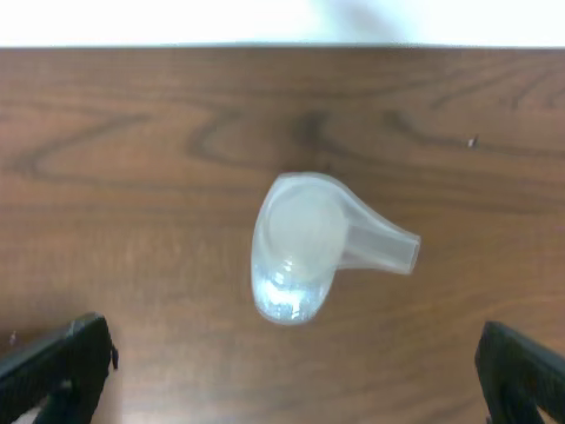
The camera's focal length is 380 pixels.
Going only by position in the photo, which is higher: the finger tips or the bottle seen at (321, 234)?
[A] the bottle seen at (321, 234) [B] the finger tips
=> A
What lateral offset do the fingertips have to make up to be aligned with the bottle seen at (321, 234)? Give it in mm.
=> 12mm right.
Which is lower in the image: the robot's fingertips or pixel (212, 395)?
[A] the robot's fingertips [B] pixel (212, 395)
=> B
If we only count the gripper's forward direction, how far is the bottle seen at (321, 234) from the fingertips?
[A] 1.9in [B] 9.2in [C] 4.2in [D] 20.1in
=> A
